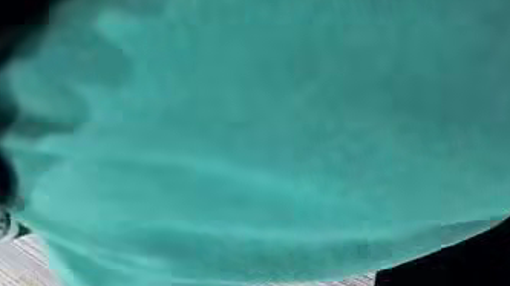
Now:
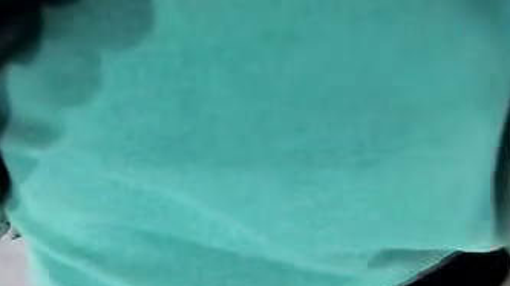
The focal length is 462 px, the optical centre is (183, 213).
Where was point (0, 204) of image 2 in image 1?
on the gripper
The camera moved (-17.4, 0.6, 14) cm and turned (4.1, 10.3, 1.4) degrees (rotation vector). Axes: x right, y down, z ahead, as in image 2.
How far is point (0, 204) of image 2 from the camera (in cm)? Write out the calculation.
Match in image 1: it moves with the camera, so can't triangulate
Depth ≈ 10.9 cm
